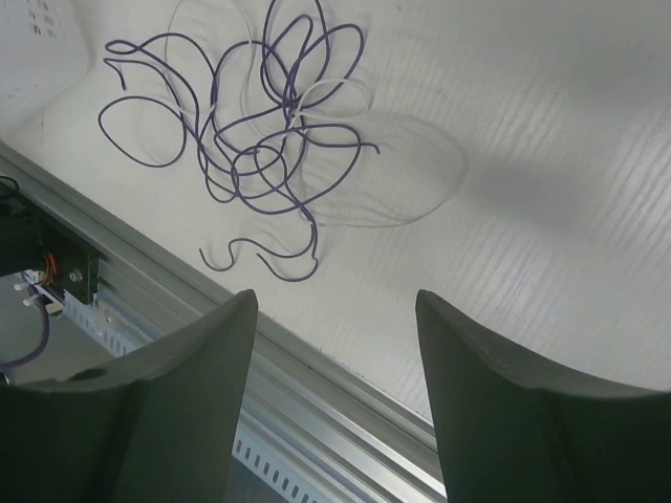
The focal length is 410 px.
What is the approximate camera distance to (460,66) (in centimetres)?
20.9

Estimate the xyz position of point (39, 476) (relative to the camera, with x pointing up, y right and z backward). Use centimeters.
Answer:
(-2.6, -3.6, -4.9)

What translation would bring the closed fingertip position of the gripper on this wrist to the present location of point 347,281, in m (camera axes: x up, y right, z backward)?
(0.001, 0.009, -0.128)

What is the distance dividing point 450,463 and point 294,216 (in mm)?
205

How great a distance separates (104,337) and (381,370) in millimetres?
337

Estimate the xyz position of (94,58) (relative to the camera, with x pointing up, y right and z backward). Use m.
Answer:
(0.167, -0.203, -0.339)

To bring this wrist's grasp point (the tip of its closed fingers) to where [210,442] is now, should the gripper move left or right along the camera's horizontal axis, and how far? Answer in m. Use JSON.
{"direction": "left", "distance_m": 0.030}

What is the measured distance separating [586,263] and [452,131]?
0.096 m

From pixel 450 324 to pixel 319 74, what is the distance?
193 mm

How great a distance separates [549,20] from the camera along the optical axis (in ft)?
0.610

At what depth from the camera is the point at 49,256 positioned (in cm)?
43.4

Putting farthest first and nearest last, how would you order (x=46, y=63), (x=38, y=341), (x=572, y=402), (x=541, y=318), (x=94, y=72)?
(x=38, y=341), (x=94, y=72), (x=46, y=63), (x=541, y=318), (x=572, y=402)

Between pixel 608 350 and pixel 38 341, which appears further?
pixel 38 341

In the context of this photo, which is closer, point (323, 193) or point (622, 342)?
point (622, 342)

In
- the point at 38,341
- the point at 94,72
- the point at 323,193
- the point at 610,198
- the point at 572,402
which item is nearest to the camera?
the point at 572,402

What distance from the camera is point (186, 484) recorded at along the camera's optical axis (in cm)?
8.6

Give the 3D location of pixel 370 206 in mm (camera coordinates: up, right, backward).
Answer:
(31, 21, -254)

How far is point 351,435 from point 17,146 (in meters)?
0.458

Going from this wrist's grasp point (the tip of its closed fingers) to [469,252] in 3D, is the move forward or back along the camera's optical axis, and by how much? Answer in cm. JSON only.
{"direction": "forward", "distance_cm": 8.2}

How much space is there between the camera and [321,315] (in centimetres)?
29.7

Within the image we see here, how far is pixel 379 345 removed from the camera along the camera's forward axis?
0.279 metres

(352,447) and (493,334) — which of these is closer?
(493,334)

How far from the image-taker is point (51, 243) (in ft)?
1.410

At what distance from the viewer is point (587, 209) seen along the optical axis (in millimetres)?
198

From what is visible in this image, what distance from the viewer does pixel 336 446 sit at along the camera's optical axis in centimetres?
32.5

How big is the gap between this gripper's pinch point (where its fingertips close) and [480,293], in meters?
0.120

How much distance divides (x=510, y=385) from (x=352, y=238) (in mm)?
200
